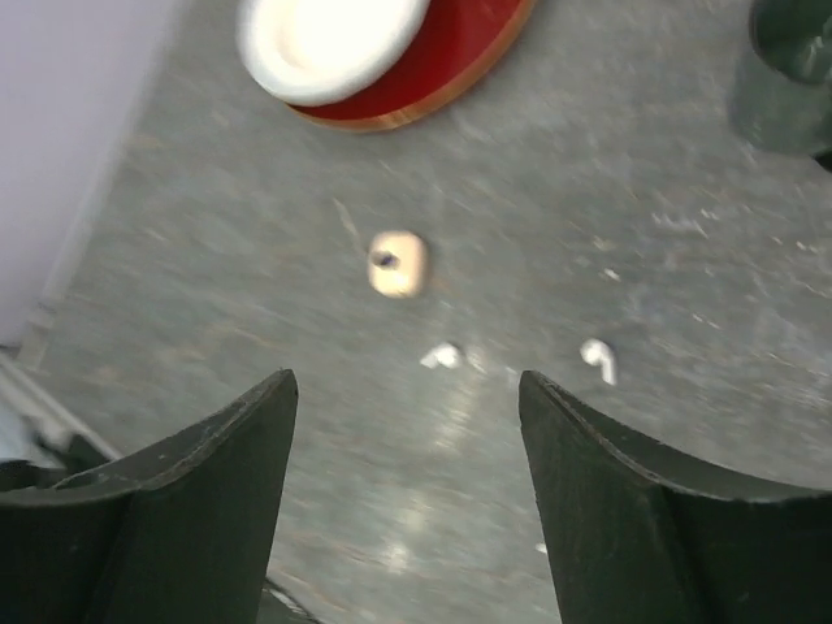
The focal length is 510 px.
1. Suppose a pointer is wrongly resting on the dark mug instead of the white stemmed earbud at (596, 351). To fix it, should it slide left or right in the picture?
left
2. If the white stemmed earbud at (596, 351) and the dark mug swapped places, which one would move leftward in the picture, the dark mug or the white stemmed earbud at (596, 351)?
the dark mug
